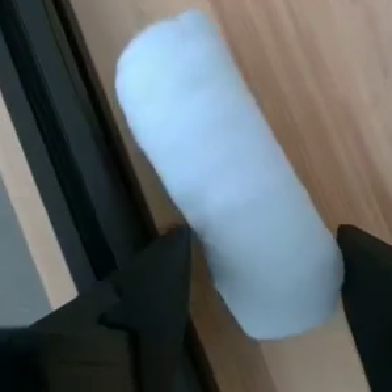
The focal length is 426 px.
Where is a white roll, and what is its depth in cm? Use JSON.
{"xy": [227, 232], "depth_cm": 9.4}
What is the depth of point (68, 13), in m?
0.120
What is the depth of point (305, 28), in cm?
11.4
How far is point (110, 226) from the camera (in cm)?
10.5
